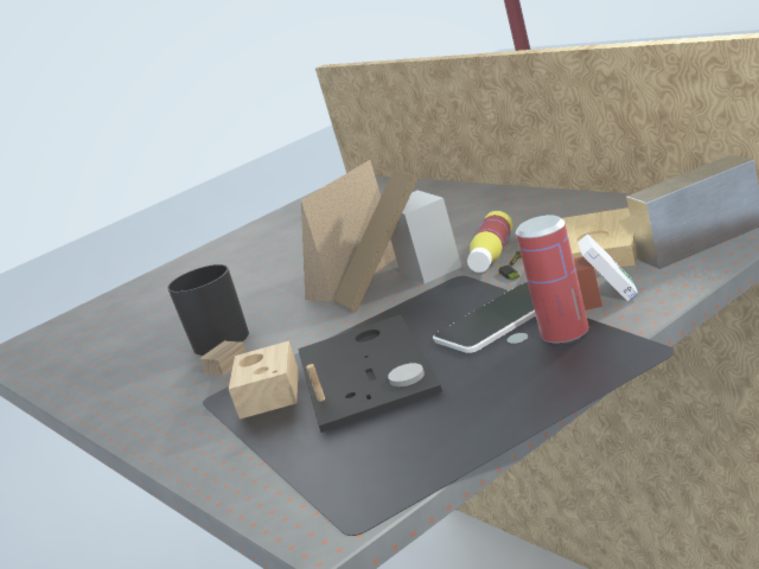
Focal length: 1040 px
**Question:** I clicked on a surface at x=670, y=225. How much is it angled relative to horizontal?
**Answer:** Around 90°

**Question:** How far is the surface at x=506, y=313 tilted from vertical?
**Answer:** Around 90°

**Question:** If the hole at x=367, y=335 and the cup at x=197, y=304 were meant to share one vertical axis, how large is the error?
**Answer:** Around 0.249 m

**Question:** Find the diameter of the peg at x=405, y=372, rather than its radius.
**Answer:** Around 0.039 m

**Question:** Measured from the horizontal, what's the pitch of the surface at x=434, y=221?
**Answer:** Around 90°

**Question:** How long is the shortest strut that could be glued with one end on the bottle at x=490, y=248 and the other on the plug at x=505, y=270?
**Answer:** Around 0.012 m

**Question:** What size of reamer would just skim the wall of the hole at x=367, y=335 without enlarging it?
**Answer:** Around 0.032 m

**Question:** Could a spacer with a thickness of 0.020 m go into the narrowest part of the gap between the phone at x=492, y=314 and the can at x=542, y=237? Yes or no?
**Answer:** Yes

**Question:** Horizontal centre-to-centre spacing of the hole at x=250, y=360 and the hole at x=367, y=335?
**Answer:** Around 0.145 m

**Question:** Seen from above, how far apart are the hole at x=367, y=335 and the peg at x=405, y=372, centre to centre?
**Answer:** Around 0.147 m

